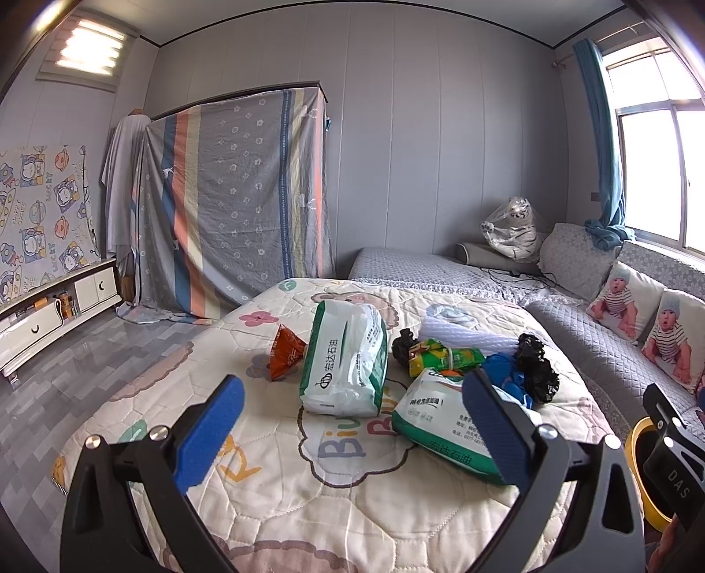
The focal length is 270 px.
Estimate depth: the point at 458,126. 1.77 m.
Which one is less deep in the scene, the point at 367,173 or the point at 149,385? The point at 149,385.
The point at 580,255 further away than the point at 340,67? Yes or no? No.
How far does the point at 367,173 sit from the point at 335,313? 1.89 m.
